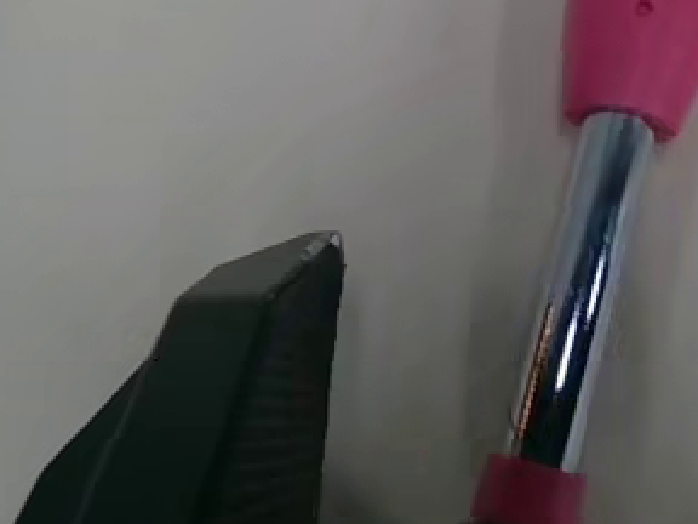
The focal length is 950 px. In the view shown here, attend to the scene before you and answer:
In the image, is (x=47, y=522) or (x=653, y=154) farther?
(x=653, y=154)

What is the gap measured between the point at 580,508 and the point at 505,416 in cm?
1.3

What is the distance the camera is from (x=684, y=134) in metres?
0.12

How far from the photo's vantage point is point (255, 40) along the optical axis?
0.425ft

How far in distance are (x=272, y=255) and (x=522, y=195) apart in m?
0.04

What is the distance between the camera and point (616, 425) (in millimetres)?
107

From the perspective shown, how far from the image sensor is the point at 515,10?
0.12m

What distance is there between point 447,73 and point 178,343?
0.205 ft

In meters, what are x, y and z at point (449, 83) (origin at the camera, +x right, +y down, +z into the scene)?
(0.013, -0.023, 0.123)

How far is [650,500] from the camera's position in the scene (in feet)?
0.34

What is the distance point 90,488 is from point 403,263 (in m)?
0.06

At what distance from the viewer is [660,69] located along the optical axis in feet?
0.36

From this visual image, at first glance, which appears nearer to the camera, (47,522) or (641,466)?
(47,522)

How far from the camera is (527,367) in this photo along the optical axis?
104 millimetres

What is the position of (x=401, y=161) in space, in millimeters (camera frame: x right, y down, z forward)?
(7, -13, 121)

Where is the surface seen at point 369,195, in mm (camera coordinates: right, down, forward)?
(3, -9, 120)

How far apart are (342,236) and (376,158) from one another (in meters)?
0.01

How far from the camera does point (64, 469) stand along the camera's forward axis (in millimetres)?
70

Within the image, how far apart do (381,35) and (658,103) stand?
39 mm

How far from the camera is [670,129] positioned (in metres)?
0.11
